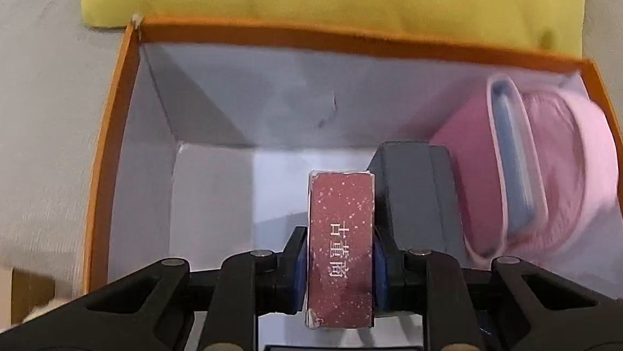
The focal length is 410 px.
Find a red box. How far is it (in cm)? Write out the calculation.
Position in the image: (341, 244)
Edge pixels: (340, 172), (340, 328)
Apparent size = 328 - 172 = 156 px
True size ≈ 5.5 cm
Depth = focal length × true size / apparent size = 410 × 5.5 / 156 = 14.5 cm
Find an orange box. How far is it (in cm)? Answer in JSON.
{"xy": [103, 168], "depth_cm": 11.0}
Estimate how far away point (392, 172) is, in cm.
17.8
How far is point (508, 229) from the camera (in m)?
0.152
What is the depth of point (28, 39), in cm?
25.6
